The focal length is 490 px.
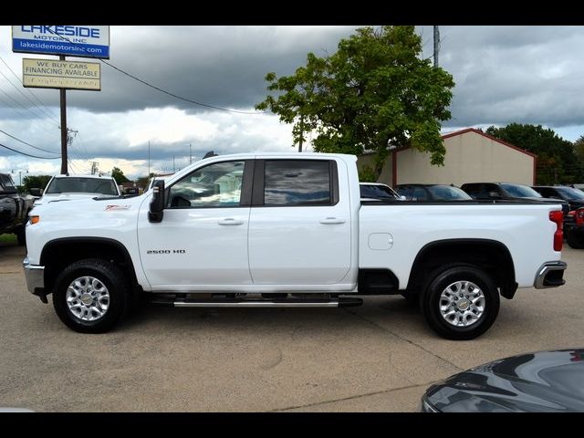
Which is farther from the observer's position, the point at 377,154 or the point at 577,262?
the point at 377,154

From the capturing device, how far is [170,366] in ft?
14.9

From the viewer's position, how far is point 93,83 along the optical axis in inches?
824

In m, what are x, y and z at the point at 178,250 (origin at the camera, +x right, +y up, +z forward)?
(-1.21, -0.34, 5.26)

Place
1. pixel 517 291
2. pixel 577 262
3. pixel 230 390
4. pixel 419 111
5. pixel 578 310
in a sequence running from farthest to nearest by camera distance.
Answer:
pixel 419 111
pixel 577 262
pixel 517 291
pixel 578 310
pixel 230 390

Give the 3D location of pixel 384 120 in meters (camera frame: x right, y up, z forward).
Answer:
(3.76, 3.98, 20.02)

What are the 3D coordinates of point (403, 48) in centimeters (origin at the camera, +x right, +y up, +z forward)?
(485, 738, 2141)

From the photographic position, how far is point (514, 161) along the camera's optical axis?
28250 millimetres

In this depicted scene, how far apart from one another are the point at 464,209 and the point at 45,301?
15.6ft

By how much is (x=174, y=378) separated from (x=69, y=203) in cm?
247

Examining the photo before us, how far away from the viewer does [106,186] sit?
13.4m

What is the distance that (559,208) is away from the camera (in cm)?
524

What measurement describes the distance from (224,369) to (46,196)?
9.43 m

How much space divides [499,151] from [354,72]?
11.8m

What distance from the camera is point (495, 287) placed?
533cm

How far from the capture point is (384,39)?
21906 millimetres

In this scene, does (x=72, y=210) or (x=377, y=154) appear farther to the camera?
(x=377, y=154)

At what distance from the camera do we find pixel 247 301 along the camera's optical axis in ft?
17.1

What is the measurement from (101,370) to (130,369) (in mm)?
258

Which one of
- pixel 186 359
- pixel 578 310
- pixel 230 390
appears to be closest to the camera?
pixel 230 390

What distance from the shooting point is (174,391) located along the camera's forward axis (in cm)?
398

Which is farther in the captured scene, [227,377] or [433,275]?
[433,275]

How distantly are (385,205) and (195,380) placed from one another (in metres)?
2.61
